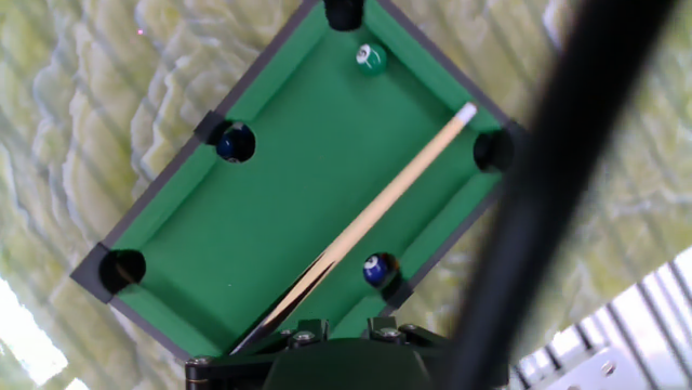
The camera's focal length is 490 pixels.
<question>Which of the blue ball at pixel (375,270) or the cue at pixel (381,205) leaves more empty space between itself and the bottom of the image?</question>
<answer>the cue</answer>
<question>In standard image coordinates, where y grows downward, which of the pool ball at pixel (371,57) or the cue has the larger y value?</question>
<answer>the cue</answer>
